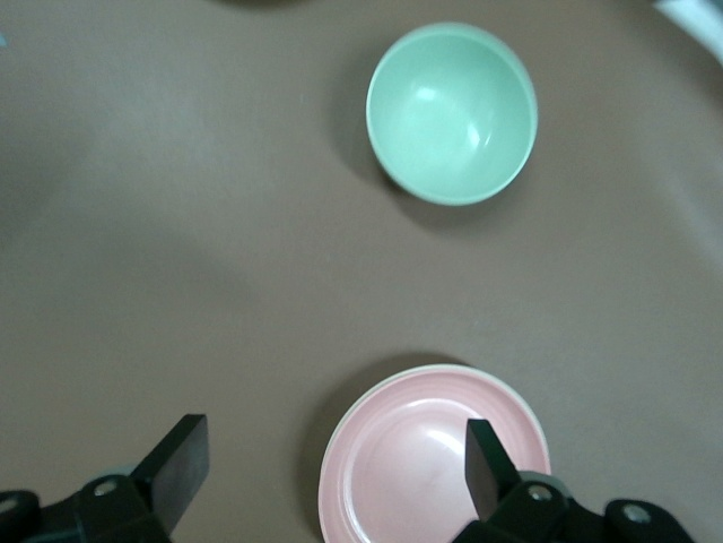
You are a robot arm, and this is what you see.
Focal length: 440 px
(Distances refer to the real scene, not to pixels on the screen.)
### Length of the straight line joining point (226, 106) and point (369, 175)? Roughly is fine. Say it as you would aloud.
Thirteen centimetres

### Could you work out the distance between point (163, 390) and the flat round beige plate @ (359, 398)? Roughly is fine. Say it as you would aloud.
Sixteen centimetres

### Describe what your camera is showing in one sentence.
Two dark gripper fingers are above a plain greyish-brown surface holding a pink plate and a mint-green bowl.

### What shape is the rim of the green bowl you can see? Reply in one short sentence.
The rim of the green bowl is round.

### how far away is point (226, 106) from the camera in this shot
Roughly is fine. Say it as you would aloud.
Thirty-six centimetres

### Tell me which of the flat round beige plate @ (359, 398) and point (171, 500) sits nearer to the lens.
Point (171, 500)

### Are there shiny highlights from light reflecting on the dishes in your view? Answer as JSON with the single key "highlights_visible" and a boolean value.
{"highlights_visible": true}

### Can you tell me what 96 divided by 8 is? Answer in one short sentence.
96 divided by 8 is 12.

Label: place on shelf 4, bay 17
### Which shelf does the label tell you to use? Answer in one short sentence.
The label says to use shelf 4.

